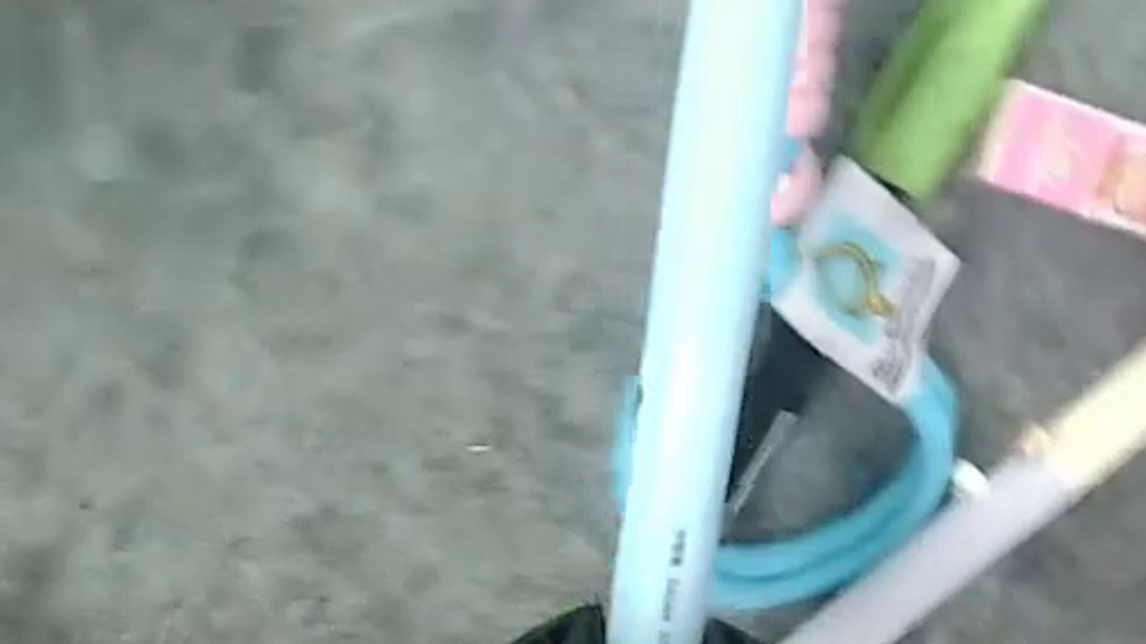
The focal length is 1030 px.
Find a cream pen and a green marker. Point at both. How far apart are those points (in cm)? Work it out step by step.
Cream pen: at (1133, 408), depth ≈ 17.1 cm
Green marker: at (951, 55), depth ≈ 16.4 cm
Difference across the image ≈ 6.4 cm
Depth difference = 17.1 - 16.4 = 0.7 cm
Distance = √(difference across the image² + depth difference²) = √(6.4² + 0.7²) = 6.4 cm
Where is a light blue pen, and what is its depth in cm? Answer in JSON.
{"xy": [703, 372], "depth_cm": 11.6}
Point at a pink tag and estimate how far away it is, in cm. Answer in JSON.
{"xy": [1110, 167], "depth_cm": 16.7}
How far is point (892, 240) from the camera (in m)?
0.17
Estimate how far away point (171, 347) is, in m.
0.17
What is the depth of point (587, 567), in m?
0.19
